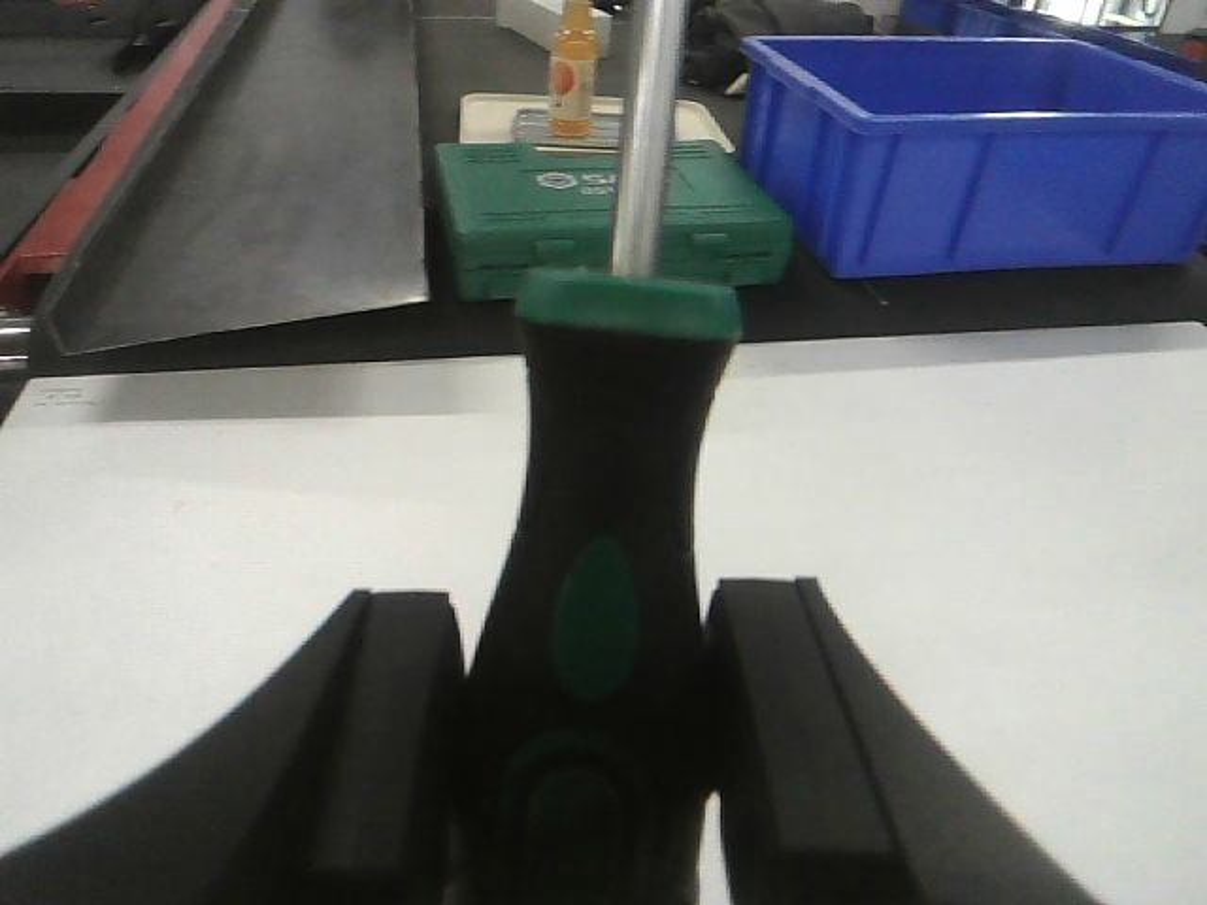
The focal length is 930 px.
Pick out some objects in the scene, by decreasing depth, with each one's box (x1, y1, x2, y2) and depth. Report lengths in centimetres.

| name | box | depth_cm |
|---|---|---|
| orange bottle | [549, 0, 598, 138] | 127.1 |
| green plastic case | [436, 141, 792, 300] | 90.5 |
| blue plastic bin | [741, 38, 1207, 277] | 90.3 |

